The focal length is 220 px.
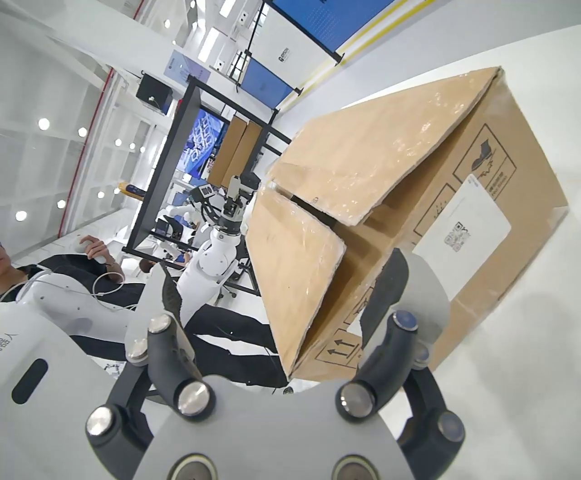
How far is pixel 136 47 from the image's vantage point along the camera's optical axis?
2.964m

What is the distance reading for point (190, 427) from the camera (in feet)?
0.196

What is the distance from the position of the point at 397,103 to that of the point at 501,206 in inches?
4.58

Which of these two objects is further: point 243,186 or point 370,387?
point 243,186

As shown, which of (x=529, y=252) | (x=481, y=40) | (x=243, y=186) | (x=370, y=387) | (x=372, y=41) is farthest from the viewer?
(x=372, y=41)

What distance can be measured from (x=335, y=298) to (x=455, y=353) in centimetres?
16.1

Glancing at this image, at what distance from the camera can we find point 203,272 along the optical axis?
1.905 feet

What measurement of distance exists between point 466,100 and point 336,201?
10.3 cm

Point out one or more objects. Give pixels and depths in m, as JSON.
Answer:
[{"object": "white label", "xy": [463, 227], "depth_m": 0.150}]

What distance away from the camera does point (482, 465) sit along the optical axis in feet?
0.537

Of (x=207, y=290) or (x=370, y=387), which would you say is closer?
(x=370, y=387)

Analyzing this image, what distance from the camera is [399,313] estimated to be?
0.255 ft

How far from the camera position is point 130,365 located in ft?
0.246

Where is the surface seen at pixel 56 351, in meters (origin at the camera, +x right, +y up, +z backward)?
(-0.356, -0.174, -0.322)

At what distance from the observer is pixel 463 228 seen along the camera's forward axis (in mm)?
150

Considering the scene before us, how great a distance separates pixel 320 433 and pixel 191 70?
4.344 metres

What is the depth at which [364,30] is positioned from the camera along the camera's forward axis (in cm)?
215.6

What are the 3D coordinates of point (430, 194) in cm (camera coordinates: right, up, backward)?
(8.8, 2.7, -13.3)
